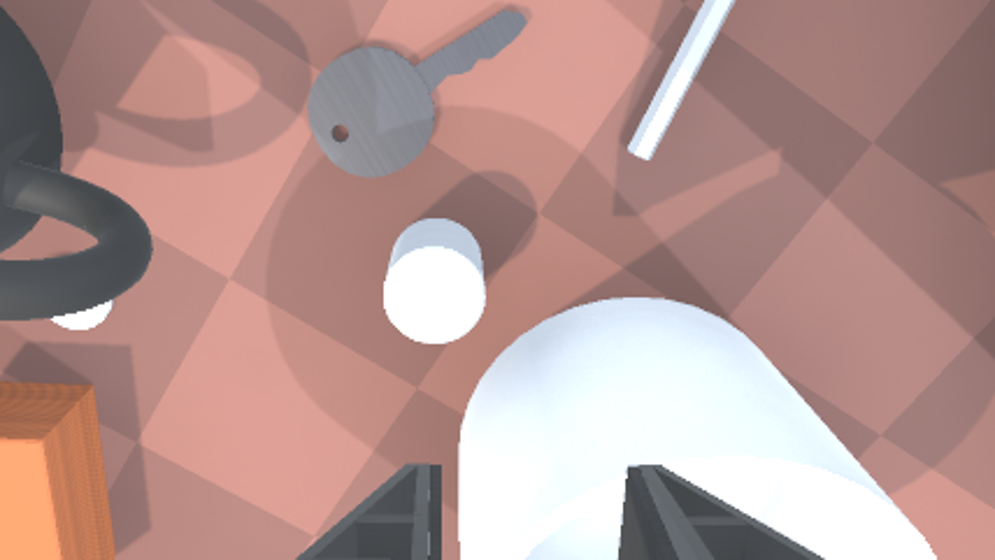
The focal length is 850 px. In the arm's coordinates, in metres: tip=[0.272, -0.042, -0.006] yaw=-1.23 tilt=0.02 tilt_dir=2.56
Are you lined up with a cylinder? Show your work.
Cylinder: at (435, 282)
Where the gripper would land: (502, 319)
Gap right in the picture ≈ -0.016 m
Gap up in the picture ≈ 0.020 m
Picture right, in the arm's axes = (cos(yaw), sin(yaw)) = (cos(-1.23), sin(-1.23)) = (0.334, -0.942)
Picture up, in the arm's axes = (-sin(yaw), cos(yaw)) = (0.942, 0.334)
Move = gap right × picture right + gap up × picture up = -0.016 × (0.334, -0.942) + 0.020 × (0.942, 0.334) = (0.013, 0.022) m
New position = tip + move = (0.272, -0.042) + (0.013, 0.022) = (0.285, -0.020) m
Distance to move = √(0.013² + 0.022²) = 0.026 m
Lined up (within 0.02 m)? 0.026 ≥ 0.02, so no
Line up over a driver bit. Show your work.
Driver bit: at (693, 49)
Where the gripper would land: (502, 319)
Gap right in the picture ≈ 0.038 m
Gap up in the picture ≈ 0.066 m
Picture right, in the arm's axes = (cos(yaw), sin(yaw)) = (cos(-1.23), sin(-1.23)) = (0.334, -0.942)
Picture up, in the arm's axes = (-sin(yaw), cos(yaw)) = (0.942, 0.334)
Move = gap right × picture right + gap up × picture up = 0.038 × (0.334, -0.942) + 0.066 × (0.942, 0.334) = (0.075, -0.014) m
New position = tip + move = (0.272, -0.042) + (0.075, -0.014) = (0.347, -0.056) m
Distance to move = √(0.075² + (-0.014)²) = 0.076 m
Lined up before the move (within 0.02 m)? 0.076 ≥ 0.02, so no
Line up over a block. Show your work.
Block: at (26, 503)
Where the gripper would land: (502, 319)
Gap right in the picture ≈ -0.114 m
Gap up in the picture ≈ -0.036 m
Picture right, in the arm's axes = (cos(yaw), sin(yaw)) = (cos(-1.23), sin(-1.23)) = (0.334, -0.942)
Picture up, in the arm's axes = (-sin(yaw), cos(yaw)) = (0.942, 0.334)
Move = gap right × picture right + gap up × picture up = -0.114 × (0.334, -0.942) + (-0.036) × (0.942, 0.334) = (-0.072, 0.095) m
New position = tip + move = (0.272, -0.042) + (-0.072, 0.095) = (0.200, 0.053) m
Distance to move = √((-0.072)² + 0.095²) = 0.119 m
Lined up before the move (within 0.02 m)? 0.119 ≥ 0.02, so no
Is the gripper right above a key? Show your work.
Key: at (394, 98)
Where the gripper would land: (502, 319)
Gap right in the picture ≈ -0.027 m
Gap up in the picture ≈ 0.054 m
Picture right, in the arm's axes = (cos(yaw), sin(yaw)) = (cos(-1.23), sin(-1.23)) = (0.334, -0.942)
Picture up, in the arm's axes = (-sin(yaw), cos(yaw)) = (0.942, 0.334)
Move = gap right × picture right + gap up × picture up = -0.027 × (0.334, -0.942) + 0.054 × (0.942, 0.334) = (0.042, 0.043) m
New position = tip + move = (0.272, -0.042) + (0.042, 0.043) = (0.314, 0.001) m
Distance to move = √(0.042² + 0.043²) = 0.060 m
Lined up (within 0.02 m)? 0.060 ≥ 0.02, so no
